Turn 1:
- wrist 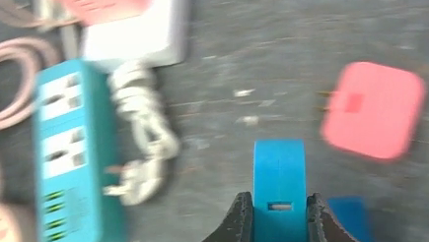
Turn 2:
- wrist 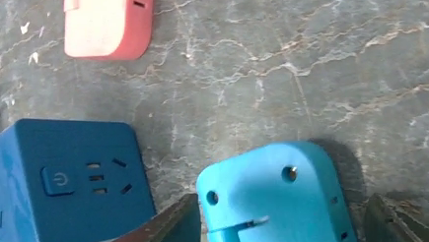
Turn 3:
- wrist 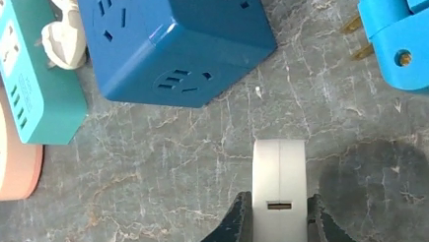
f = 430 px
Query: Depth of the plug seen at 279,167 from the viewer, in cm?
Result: I'd estimate 12.7 cm.
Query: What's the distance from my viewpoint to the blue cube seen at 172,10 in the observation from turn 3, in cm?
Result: Roughly 16.4 cm from the viewpoint.
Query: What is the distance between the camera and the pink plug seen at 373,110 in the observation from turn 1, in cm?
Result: Roughly 27.6 cm.
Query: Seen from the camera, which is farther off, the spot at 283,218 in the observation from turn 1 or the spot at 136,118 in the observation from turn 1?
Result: The spot at 136,118 in the observation from turn 1 is further away.
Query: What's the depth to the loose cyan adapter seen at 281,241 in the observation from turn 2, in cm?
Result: Looks like 14.9 cm.
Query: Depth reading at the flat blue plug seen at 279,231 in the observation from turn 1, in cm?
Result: Roughly 12.2 cm.
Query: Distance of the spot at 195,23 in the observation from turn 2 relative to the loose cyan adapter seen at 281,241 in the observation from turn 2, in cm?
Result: Estimated: 11.1 cm.
